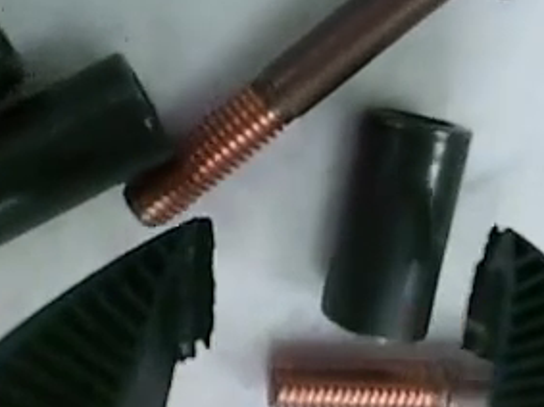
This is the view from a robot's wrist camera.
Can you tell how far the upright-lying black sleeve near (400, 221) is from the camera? 128 millimeters
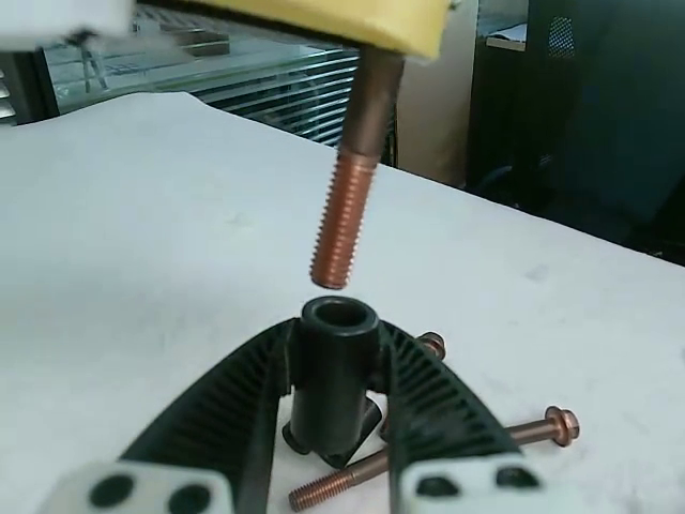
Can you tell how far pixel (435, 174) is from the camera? 1260 millimeters
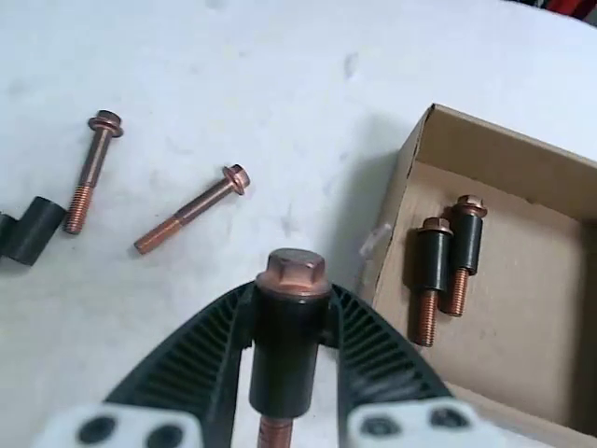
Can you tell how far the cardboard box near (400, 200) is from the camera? 216 millimeters
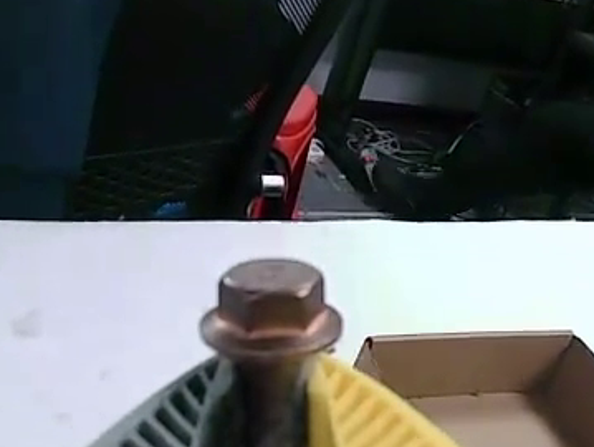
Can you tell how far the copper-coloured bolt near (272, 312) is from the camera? 108 millimeters
